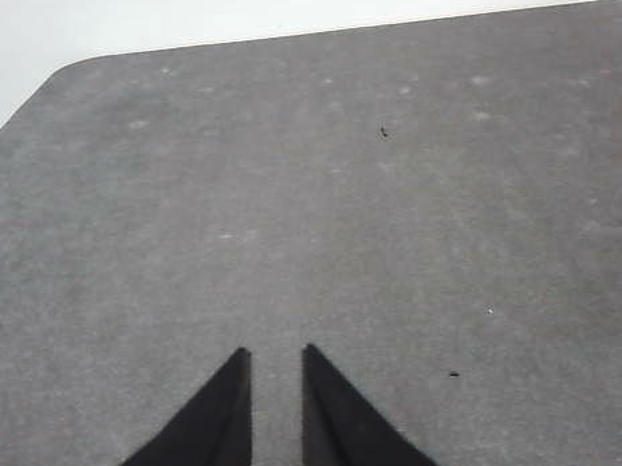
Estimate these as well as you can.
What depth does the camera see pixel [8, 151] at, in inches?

About 19.7 in.

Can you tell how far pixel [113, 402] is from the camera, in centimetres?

The camera is 27.1 cm from pixel [113, 402].

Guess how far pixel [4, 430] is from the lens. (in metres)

It's about 0.262 m away.

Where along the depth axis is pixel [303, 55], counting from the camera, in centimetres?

Around 64.1 cm.

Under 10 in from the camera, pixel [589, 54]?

no

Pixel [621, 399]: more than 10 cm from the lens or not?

yes

